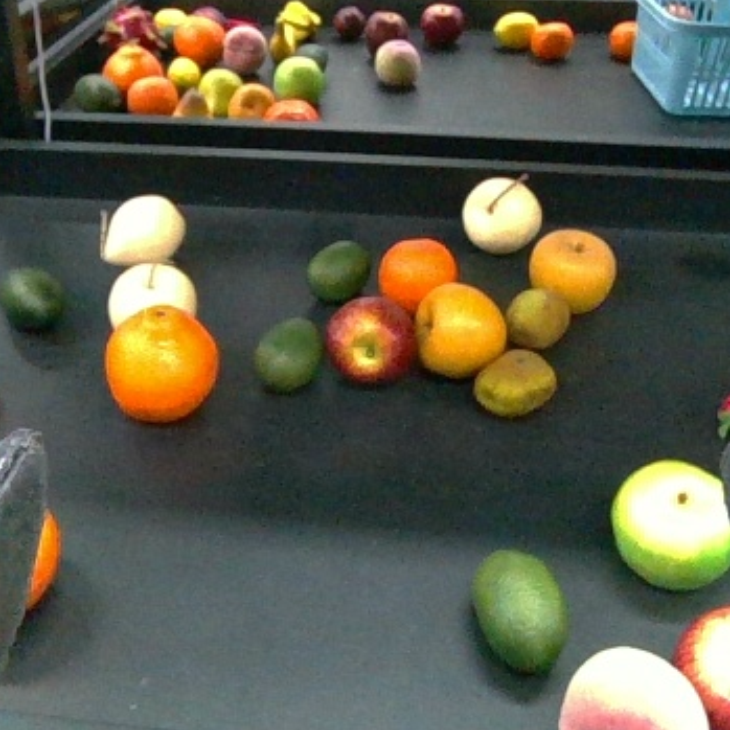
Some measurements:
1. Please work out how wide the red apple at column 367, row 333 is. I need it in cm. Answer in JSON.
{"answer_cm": 8}
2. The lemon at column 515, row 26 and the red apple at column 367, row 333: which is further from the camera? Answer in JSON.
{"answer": "lemon"}
